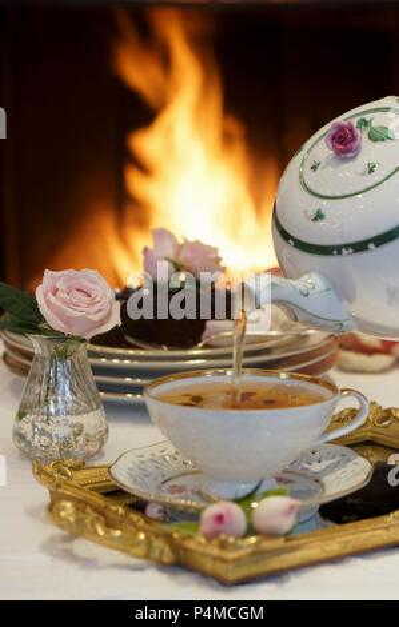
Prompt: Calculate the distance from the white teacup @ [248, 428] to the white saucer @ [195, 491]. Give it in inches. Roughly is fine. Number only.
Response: 2

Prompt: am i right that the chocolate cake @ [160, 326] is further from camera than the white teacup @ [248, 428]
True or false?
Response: true

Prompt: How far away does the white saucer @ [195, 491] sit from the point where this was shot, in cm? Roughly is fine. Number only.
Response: 96

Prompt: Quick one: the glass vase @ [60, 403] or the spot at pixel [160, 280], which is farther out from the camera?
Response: spot at pixel [160, 280]

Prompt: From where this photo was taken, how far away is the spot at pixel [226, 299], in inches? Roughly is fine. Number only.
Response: 51

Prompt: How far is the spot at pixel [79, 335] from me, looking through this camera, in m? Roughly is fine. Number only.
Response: 1.06

